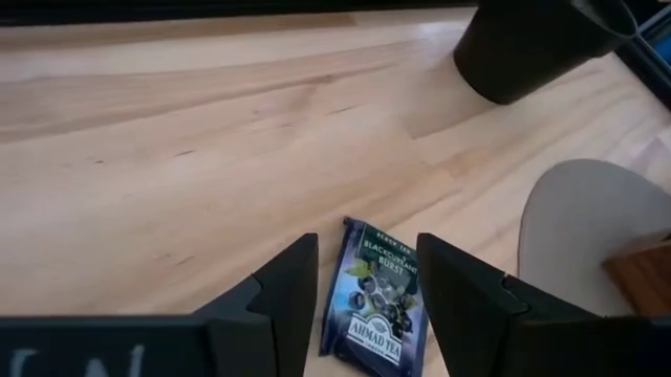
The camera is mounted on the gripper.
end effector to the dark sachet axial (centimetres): 3.3
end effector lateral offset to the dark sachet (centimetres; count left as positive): -0.7
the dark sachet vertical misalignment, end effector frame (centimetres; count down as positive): 6.3
